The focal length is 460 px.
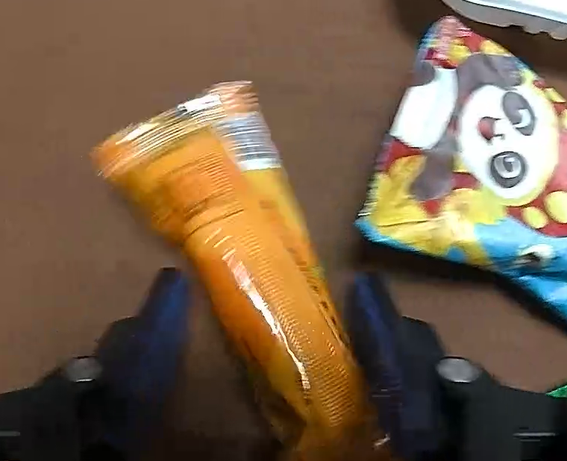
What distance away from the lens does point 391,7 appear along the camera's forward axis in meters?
0.19

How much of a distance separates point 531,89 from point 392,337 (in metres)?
0.12

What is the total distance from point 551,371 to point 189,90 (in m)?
0.18

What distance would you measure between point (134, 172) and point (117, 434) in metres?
0.09

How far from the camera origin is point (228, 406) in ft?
0.46

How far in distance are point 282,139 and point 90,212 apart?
0.08 m

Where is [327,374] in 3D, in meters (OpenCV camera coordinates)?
(0.012, 0.039, 0.119)

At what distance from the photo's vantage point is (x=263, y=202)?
0.441ft

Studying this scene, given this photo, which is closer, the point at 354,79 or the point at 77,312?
the point at 77,312

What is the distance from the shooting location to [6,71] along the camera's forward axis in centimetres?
17.4

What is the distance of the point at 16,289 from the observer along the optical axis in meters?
0.15

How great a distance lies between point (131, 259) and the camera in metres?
0.15

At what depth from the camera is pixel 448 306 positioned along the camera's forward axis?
0.15 metres

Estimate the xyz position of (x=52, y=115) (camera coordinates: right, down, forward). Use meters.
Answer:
(-0.096, -0.045, 0.168)

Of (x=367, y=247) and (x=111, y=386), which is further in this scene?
(x=367, y=247)

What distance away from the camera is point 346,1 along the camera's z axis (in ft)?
0.63

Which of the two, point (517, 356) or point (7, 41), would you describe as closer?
point (517, 356)

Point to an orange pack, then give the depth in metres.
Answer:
[237, 253], 0.128 metres
